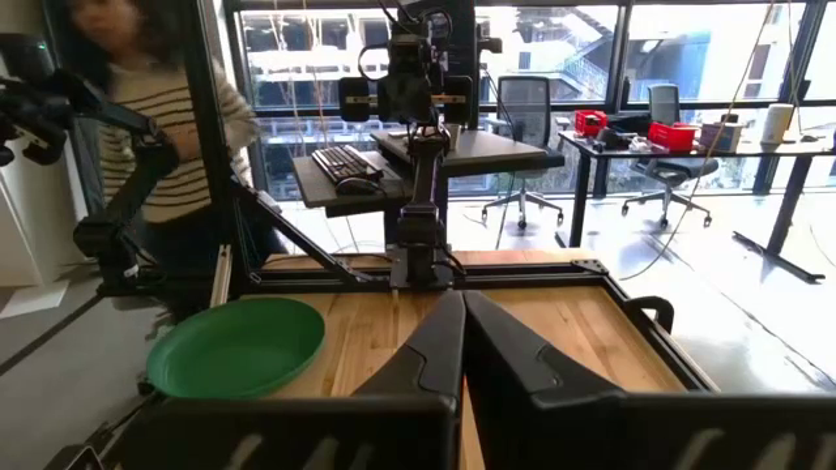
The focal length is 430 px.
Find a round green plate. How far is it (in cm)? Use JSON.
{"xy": [239, 350], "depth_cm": 68.2}
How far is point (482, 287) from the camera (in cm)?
86.6
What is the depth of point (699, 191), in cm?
373.4
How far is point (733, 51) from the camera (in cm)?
341.7
